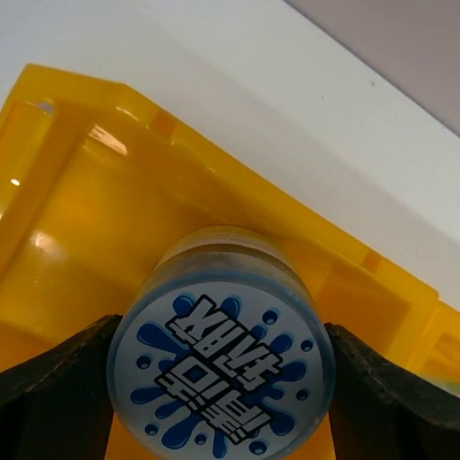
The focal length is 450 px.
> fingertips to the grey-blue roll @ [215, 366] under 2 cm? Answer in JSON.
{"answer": false}
